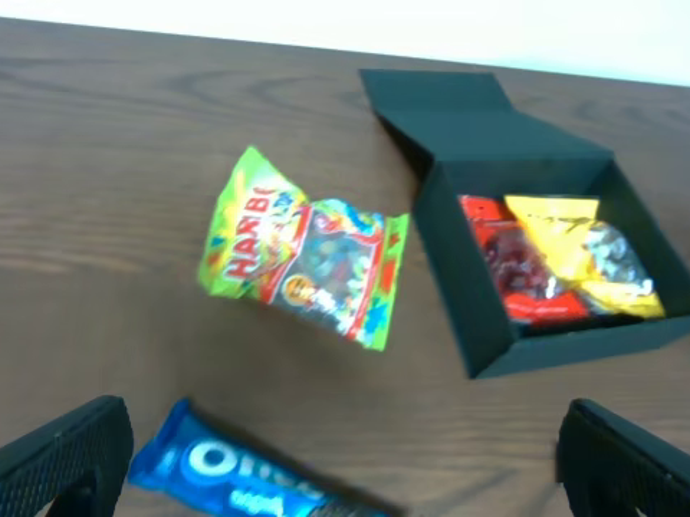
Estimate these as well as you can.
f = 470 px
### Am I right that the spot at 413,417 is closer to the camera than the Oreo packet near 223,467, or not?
no

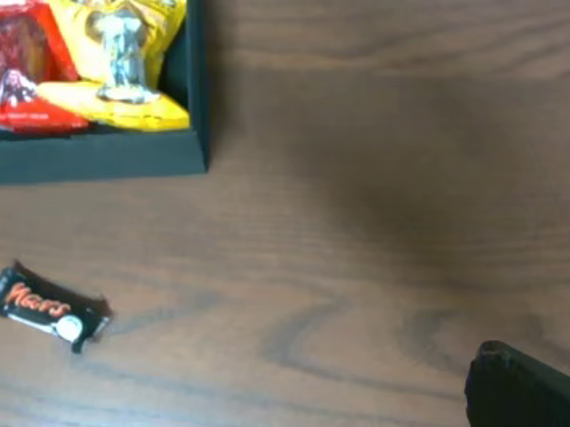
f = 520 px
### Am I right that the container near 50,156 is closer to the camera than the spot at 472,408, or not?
no

